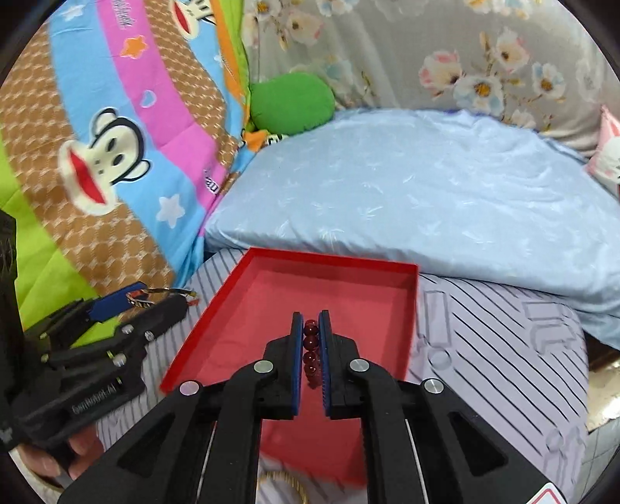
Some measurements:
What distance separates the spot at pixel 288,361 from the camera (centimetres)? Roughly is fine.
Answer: Looks like 8 centimetres.
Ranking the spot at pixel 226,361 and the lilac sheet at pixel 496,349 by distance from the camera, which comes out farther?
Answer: The more distant is the spot at pixel 226,361.
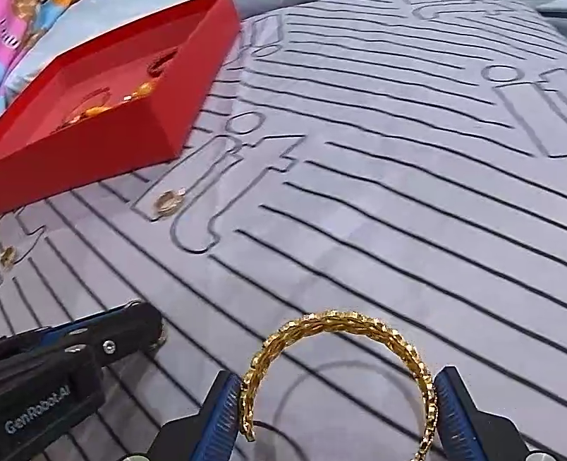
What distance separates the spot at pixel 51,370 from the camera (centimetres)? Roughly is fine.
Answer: Looks like 9 centimetres.
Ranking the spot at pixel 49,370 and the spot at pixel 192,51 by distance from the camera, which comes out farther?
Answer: The more distant is the spot at pixel 192,51.
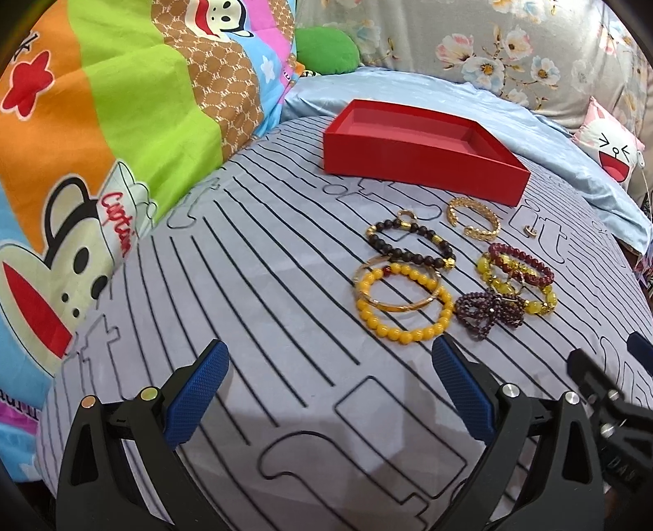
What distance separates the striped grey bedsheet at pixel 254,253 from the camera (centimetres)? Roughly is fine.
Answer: Looks like 19 centimetres.
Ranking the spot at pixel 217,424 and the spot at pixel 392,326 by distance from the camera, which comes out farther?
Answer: The more distant is the spot at pixel 392,326.
